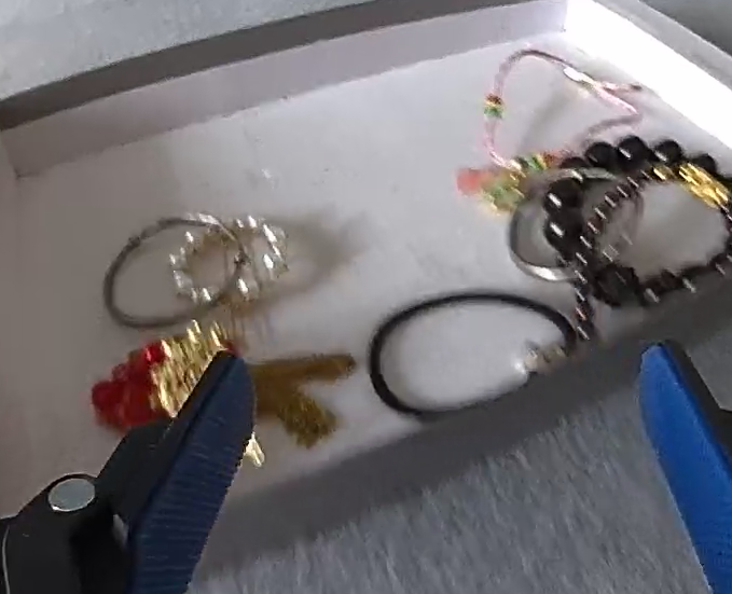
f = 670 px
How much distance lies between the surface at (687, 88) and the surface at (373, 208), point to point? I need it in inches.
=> About 6.1 in.
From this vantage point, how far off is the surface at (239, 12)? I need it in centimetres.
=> About 35.6 cm.
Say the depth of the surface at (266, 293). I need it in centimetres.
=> About 20.7 cm.
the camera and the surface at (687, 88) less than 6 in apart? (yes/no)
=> No.
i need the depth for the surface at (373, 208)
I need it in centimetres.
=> About 23.1 cm.
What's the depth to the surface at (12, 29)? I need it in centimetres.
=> About 35.8 cm.
